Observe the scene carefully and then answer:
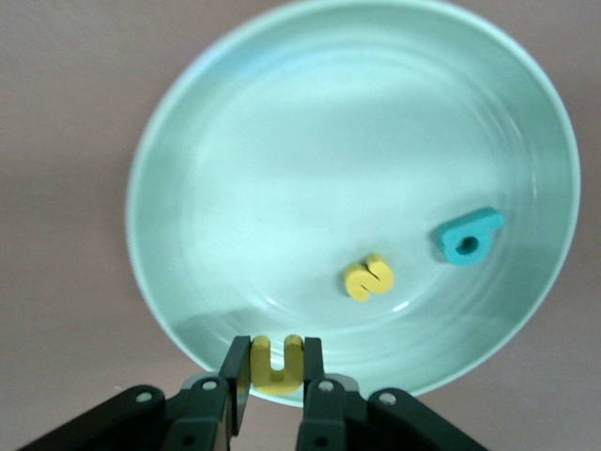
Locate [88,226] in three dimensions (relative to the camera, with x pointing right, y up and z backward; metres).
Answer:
(-0.105, 0.000, -0.177)

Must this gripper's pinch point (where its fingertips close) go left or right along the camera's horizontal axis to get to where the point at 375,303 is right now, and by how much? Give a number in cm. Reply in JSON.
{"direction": "right", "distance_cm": 5.1}

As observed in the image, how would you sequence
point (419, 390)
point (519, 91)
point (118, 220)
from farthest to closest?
1. point (419, 390)
2. point (118, 220)
3. point (519, 91)

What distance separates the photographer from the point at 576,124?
0.170 meters

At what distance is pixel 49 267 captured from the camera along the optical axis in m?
0.184

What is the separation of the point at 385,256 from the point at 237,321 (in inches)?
3.41

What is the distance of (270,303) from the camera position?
19.7cm

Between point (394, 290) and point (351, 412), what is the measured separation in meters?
0.098

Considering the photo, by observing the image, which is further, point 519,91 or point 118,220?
point 118,220

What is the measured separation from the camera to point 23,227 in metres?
0.175

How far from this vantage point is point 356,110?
15.9 cm

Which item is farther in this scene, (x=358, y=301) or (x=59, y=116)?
(x=358, y=301)

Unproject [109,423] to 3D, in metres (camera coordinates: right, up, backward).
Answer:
(-0.052, -0.053, -0.096)

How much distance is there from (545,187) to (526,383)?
0.148 metres

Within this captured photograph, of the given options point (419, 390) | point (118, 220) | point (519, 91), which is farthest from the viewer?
point (419, 390)

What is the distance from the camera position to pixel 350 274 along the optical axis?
0.187 meters

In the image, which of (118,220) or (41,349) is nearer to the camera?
(118,220)

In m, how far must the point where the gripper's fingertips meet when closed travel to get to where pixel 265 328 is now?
0.039

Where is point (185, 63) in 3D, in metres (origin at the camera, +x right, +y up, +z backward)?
(-0.049, 0.068, -0.150)

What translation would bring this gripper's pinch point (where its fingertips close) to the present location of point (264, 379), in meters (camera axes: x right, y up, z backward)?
(-0.004, 0.000, 0.021)

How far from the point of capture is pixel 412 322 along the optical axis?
8.05 inches

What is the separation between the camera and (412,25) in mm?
134

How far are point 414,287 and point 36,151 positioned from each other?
0.196 metres

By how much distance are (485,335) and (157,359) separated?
0.185 metres

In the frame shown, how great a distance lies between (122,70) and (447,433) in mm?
173

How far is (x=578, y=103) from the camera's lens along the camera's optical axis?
6.53 inches

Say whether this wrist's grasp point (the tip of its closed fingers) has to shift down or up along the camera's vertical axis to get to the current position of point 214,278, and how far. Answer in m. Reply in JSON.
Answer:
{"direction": "up", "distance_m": 0.033}
